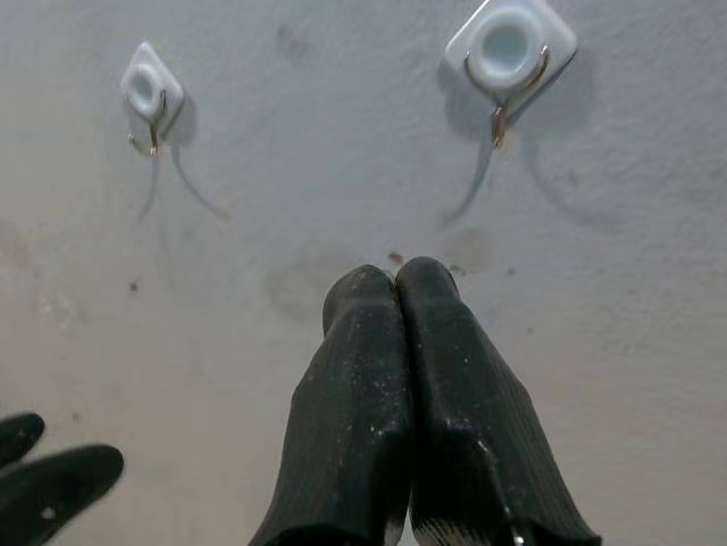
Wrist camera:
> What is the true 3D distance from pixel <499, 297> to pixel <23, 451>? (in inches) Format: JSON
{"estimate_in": 9.6}
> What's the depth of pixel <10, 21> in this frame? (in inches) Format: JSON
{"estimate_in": 12.6}
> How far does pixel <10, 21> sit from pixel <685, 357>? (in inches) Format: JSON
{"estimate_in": 18.0}
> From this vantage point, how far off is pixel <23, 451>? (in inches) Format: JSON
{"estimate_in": 8.8}
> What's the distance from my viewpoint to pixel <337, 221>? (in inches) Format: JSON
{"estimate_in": 9.9}
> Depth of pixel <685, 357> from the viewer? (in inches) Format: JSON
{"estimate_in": 7.7}
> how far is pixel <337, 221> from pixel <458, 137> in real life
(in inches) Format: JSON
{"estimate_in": 3.1}
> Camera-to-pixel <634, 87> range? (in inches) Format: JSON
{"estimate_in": 6.7}
